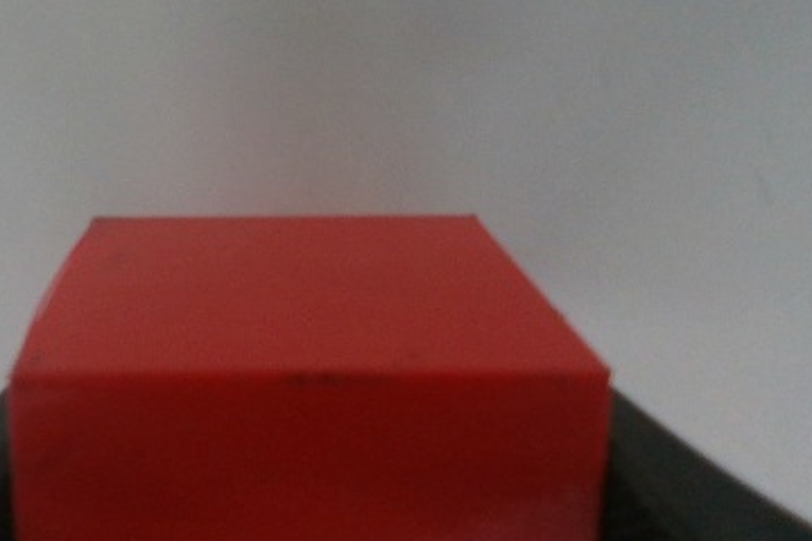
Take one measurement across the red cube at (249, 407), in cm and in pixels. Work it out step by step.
Physical size: about 5.3 cm
Endpoints: (10, 407), (607, 407)
Size in the image = 607 - 10 = 597 px
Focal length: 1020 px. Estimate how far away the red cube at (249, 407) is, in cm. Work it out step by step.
Distance = focal length * physical size / size in the image = 1020 * 5.3 / 597 = 9.1 cm
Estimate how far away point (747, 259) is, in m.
0.171
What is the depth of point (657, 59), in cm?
16.2
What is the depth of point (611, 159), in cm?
16.6
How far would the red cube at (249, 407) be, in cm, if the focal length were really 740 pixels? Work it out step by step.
Distance = focal length * physical size / size in the image = 740 * 5.3 / 597 = 6.6 cm
